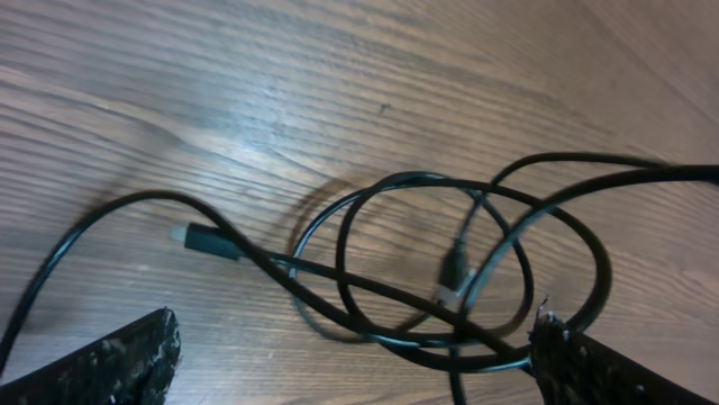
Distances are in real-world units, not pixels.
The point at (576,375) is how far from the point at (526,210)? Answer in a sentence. Measured point to point, the point at (526,210) and the point at (576,375) are 29 cm apart.
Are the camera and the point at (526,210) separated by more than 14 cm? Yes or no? Yes
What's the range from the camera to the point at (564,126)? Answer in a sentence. The point at (564,126) lies at roughly 35 cm from the camera.
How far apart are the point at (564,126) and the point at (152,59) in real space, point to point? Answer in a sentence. The straight-line distance between the point at (564,126) and the point at (152,59) is 35 cm.
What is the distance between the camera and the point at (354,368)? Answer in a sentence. The camera depth at the point at (354,368) is 27 cm.
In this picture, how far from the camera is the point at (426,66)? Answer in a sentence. From the viewpoint of this photo, the point at (426,66) is 27 cm away.
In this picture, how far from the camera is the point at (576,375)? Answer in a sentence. The range from the camera to the point at (576,375) is 8 cm.
